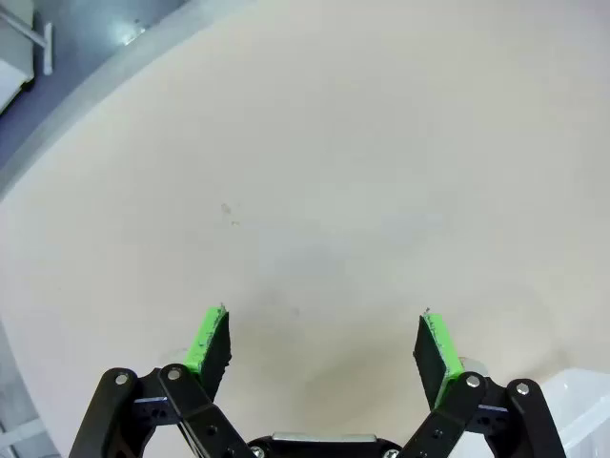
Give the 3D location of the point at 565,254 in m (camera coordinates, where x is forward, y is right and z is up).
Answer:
(0.213, 0.201, -0.016)

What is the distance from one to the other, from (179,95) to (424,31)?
0.217 meters

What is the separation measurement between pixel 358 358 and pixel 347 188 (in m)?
0.120

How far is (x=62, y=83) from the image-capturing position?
1.228 meters

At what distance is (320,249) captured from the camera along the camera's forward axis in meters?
0.240

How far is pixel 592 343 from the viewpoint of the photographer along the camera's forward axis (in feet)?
0.661

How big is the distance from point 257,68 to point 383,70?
4.01 inches

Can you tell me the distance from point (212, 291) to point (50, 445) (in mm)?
296

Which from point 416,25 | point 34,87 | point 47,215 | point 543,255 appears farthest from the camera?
point 34,87

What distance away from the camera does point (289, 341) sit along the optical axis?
23.7 centimetres

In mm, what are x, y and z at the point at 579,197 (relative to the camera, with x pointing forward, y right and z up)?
(215, 221, 30)

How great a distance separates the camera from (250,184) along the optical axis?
252 millimetres

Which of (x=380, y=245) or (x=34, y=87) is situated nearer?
(x=380, y=245)

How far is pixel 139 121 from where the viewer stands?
0.896 feet

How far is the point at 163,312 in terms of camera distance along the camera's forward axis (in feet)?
0.830

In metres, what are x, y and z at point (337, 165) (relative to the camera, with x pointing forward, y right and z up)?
(0.244, 0.024, 0.049)

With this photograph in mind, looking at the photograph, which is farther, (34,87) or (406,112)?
(34,87)

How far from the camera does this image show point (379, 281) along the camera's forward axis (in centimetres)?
23.3

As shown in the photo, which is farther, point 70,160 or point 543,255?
point 70,160

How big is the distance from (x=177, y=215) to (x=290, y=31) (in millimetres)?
180

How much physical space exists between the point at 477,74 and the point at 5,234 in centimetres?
51.0

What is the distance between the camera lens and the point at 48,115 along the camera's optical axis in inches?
48.19

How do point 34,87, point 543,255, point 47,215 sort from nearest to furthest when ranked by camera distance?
1. point 543,255
2. point 47,215
3. point 34,87
